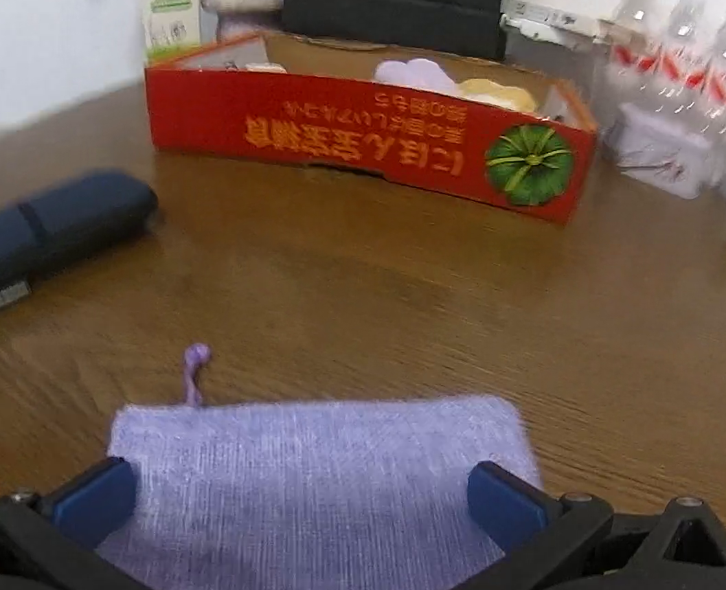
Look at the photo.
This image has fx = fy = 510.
Q: Compare the depth of the point at 165,159 and the lilac pouch at 323,467; which is closer to the camera?
A: The lilac pouch at 323,467.
Q: How much distance separates the camera from the point at 459,485?
A: Around 15.5 cm.
Q: Determine whether the point at 376,38 is positioned farther from the camera than the point at 287,433. True or false?
A: True.
Q: Tell me the distance from the camera to the point at 457,538.
A: Around 14.0 cm.
Q: Which is further off, the point at 452,507 or the point at 509,217?
A: The point at 509,217.
Q: If I drew a straight line from the point at 509,217 to the lilac pouch at 323,467, how long would it be?
A: Around 23.5 cm.
